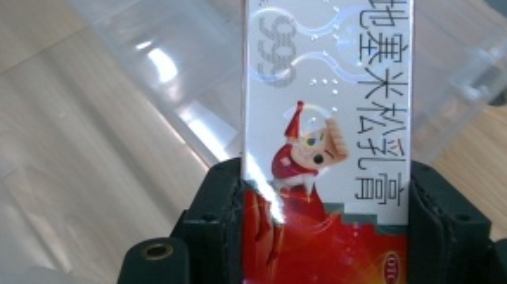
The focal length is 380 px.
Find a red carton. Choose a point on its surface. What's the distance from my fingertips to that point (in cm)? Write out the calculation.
Where the fingertips would meet: at (314, 184), depth ≈ 11.2 cm
Red carton: at (329, 2), depth ≈ 9.1 cm
Ahead = object depth − fingertip depth = 9.1 − 11.2 = -2.1 cm
Right of the fingertips ≈ 0.2 cm
Down from the fingertips ≈ -4.5 cm
Straight-line distance = √(ahead² + right² + down²) = √((-2.1)² + 0.2² + (-4.5)²) = 5.0 cm
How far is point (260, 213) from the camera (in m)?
0.090
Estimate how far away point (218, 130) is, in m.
0.333
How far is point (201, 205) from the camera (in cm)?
7.8
